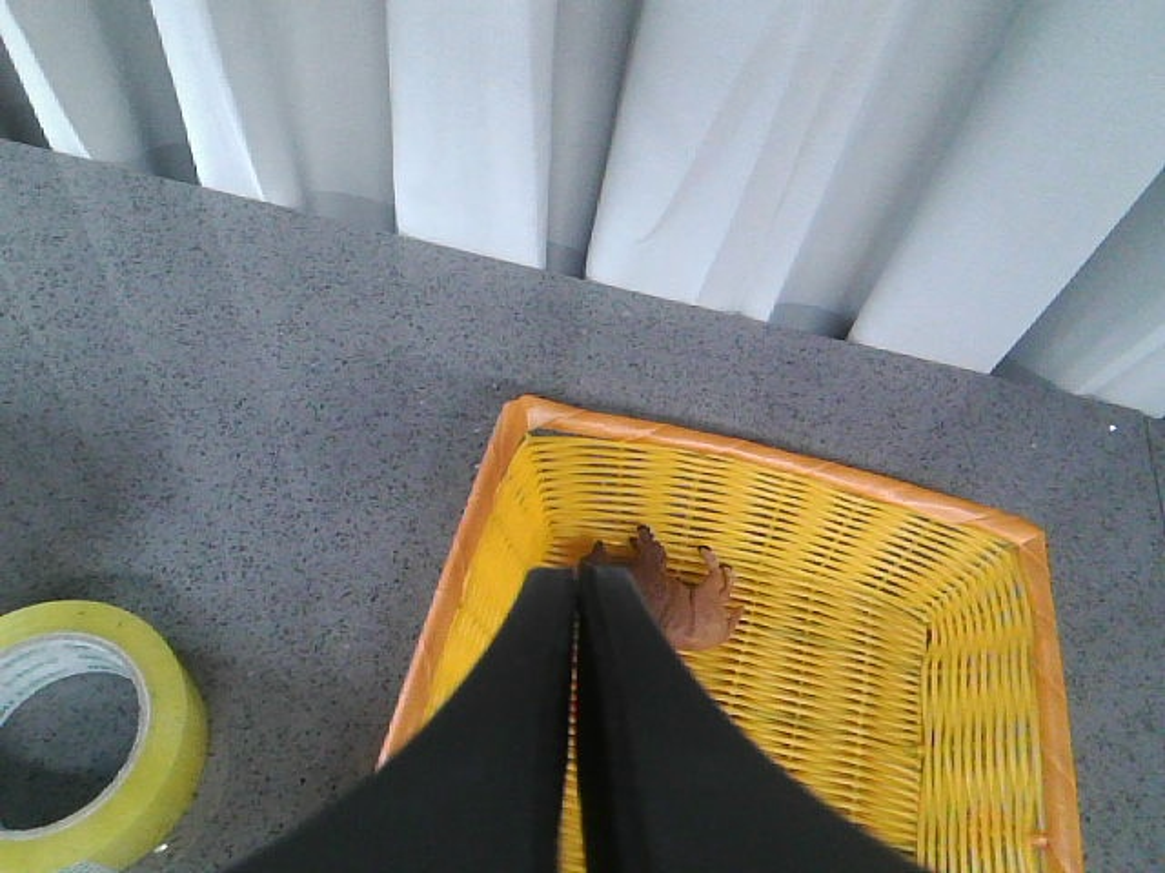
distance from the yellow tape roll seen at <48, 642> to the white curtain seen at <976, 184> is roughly 498 mm
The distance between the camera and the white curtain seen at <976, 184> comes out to 474 mm.
